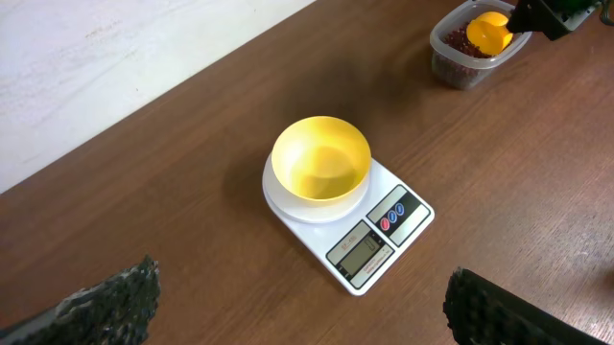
Given a 30 centimetres finger opening, is the pale yellow bowl seen at (320, 156) too wide?
no
For the red button seen at (385, 223) to reach the location of the pale yellow bowl seen at (320, 156), what distances along the camera's left/right, up/down and forward/back are needed? [cm] Positive means right and up and forward.
-8.0, 8.7, 3.0
To put the pale yellow bowl seen at (320, 156) at the white scale seen at (357, 231), which way in the frame must it move? Answer with up or down.
down
